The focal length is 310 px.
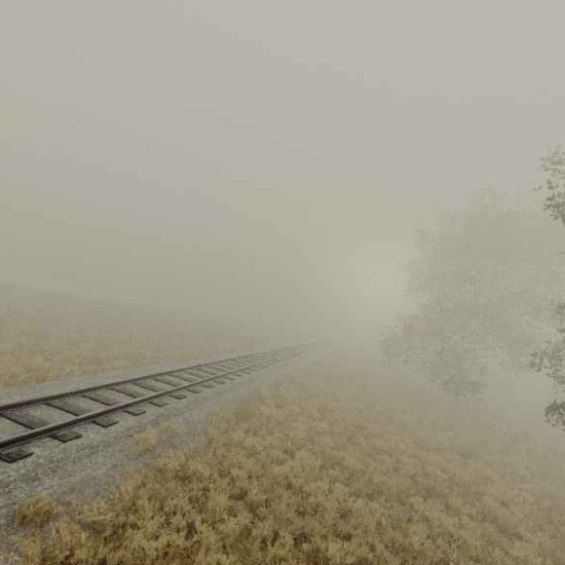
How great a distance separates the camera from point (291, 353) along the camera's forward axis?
28.4 metres

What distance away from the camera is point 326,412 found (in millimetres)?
14220

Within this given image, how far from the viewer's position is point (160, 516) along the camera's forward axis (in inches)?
233

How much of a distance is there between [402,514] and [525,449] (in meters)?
11.3

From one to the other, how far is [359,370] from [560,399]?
23.3 m

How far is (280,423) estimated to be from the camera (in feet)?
39.4

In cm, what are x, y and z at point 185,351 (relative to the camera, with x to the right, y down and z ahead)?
(-620, 450, 2019)

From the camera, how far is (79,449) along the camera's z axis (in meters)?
6.81

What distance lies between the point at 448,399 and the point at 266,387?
1920 centimetres

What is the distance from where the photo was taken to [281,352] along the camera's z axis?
94.7 feet

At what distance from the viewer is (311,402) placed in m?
15.3

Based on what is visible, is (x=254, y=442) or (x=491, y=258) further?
(x=491, y=258)

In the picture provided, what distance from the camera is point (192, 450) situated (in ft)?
28.1

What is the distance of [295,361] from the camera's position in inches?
1028

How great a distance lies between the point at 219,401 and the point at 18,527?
761 cm

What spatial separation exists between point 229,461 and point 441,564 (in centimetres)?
516

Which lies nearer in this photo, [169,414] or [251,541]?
[251,541]

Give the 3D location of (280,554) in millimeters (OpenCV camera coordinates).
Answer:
(-36, 4978, 5554)

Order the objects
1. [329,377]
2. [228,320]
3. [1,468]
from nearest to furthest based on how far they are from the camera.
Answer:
[1,468], [329,377], [228,320]

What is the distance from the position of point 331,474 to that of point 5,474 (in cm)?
748

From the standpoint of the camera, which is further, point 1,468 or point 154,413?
point 154,413

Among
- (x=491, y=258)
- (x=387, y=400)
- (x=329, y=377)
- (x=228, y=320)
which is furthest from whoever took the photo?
(x=228, y=320)

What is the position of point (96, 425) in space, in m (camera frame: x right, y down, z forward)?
(-4.66, 3.62, 7.93)
